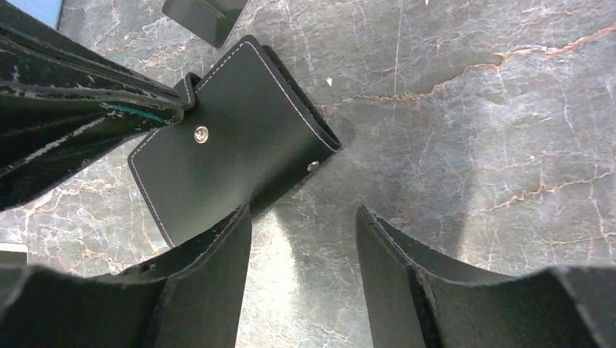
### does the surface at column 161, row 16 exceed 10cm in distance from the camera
Yes

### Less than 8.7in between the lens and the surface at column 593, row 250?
Yes

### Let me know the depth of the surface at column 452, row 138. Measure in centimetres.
About 14.1cm

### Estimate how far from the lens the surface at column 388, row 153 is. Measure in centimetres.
About 15.0cm

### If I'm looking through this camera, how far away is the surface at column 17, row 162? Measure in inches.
About 4.1in

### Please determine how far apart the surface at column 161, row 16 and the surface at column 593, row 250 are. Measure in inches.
About 9.9in

